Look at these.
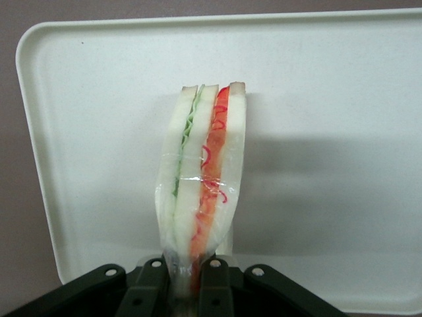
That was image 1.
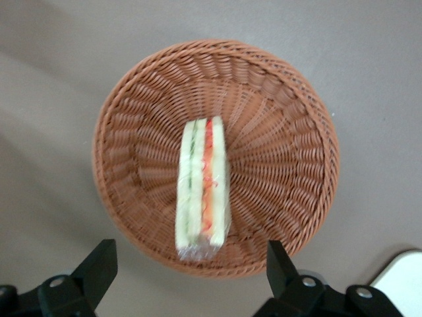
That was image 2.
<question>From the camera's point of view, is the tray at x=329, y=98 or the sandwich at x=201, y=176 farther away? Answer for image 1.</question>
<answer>The tray.</answer>
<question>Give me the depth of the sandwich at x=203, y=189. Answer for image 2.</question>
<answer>~26.8 cm.</answer>
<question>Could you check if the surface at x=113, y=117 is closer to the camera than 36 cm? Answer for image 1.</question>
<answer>Yes.</answer>
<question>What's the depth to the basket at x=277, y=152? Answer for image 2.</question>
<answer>~32.8 cm.</answer>
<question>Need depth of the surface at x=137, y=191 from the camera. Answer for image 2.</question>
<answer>~36.0 cm.</answer>
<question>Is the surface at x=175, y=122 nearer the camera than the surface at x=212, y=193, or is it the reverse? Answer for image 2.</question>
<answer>The surface at x=212, y=193.</answer>
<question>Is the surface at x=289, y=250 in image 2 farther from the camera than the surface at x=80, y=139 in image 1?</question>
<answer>Yes.</answer>
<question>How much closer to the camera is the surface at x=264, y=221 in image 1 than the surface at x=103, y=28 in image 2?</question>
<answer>8.4 cm.</answer>
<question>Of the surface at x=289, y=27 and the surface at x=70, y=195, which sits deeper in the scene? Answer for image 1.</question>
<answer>The surface at x=70, y=195.</answer>
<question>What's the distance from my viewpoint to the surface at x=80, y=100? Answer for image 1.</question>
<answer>~22.5 cm.</answer>
